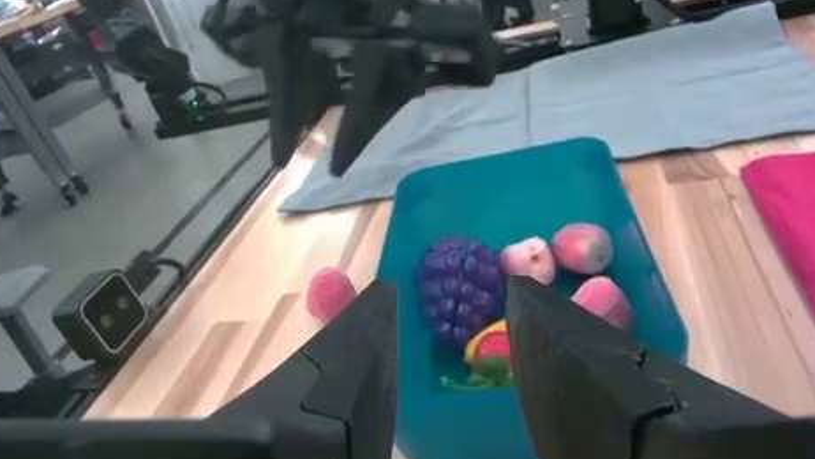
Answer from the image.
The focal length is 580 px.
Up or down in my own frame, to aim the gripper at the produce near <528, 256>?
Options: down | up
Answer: down
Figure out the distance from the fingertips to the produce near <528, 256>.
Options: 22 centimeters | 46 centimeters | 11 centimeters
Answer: 22 centimeters
